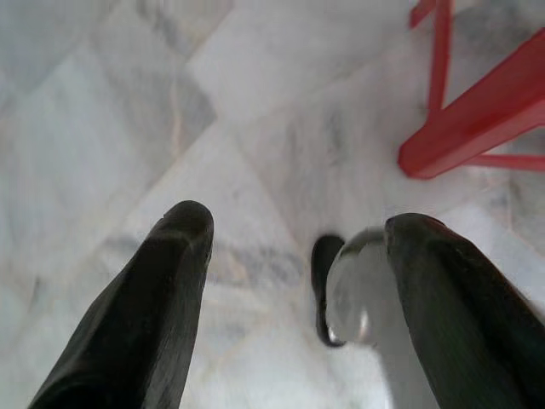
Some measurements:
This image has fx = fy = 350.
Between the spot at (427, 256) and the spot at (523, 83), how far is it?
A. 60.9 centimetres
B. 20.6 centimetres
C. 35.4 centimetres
C.
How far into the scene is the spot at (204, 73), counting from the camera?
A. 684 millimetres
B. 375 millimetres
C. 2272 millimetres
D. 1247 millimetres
A.
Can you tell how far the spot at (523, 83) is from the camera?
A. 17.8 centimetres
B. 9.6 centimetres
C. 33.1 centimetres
C.
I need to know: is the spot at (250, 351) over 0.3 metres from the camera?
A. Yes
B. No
A.
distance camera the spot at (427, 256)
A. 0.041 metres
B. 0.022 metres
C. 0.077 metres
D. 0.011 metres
C.
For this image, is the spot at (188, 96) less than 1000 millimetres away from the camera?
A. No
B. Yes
B.
